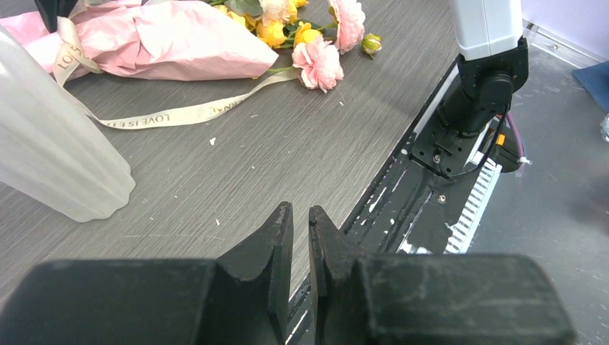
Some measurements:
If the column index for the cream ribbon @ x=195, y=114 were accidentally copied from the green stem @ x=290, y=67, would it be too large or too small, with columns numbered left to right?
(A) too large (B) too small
A
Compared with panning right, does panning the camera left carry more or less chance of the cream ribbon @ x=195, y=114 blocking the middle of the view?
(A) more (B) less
A
